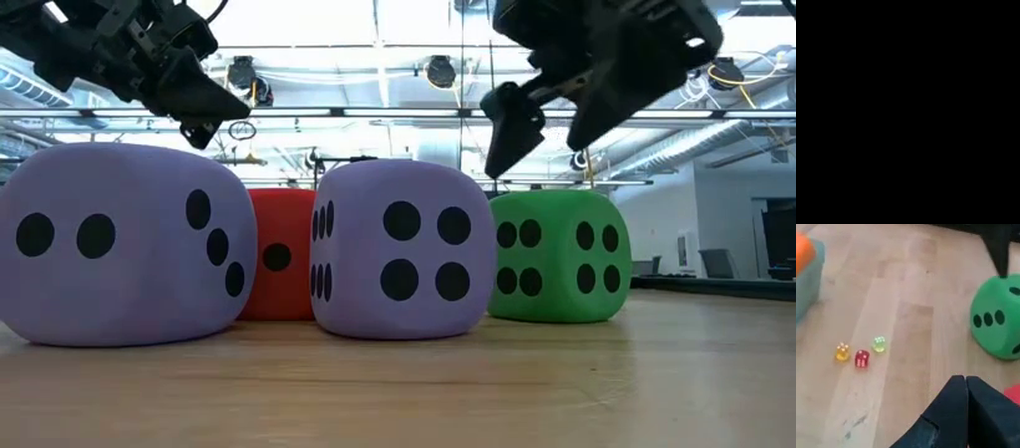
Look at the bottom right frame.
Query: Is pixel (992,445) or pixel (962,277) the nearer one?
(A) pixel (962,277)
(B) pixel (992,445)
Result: B
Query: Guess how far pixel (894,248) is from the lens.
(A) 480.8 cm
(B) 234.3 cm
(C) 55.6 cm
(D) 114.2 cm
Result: C
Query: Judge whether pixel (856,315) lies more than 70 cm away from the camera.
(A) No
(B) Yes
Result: A
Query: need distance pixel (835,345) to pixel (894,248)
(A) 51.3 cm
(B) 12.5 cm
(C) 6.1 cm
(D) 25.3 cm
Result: D
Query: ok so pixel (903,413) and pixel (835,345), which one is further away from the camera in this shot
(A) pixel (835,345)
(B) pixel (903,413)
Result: A
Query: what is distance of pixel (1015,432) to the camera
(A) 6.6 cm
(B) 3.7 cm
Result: A
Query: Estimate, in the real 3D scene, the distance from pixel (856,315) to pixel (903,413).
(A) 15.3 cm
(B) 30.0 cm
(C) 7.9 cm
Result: A
